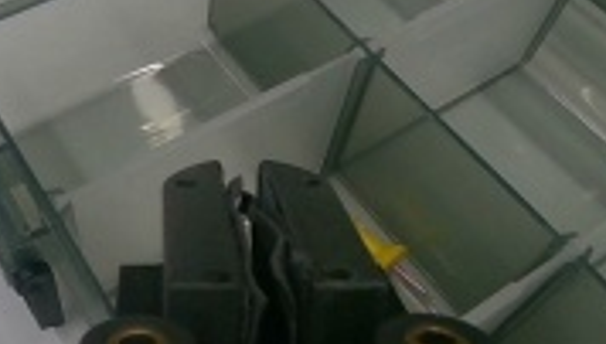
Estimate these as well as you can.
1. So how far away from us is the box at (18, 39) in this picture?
I'd say 14.3 centimeters.
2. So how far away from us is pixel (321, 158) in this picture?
I'd say 16.2 centimeters.
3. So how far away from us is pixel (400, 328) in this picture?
I'd say 7.2 centimeters.
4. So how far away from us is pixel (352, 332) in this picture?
I'd say 7.6 centimeters.
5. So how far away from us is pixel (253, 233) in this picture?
I'd say 9.5 centimeters.
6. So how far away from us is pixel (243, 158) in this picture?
I'd say 13.9 centimeters.
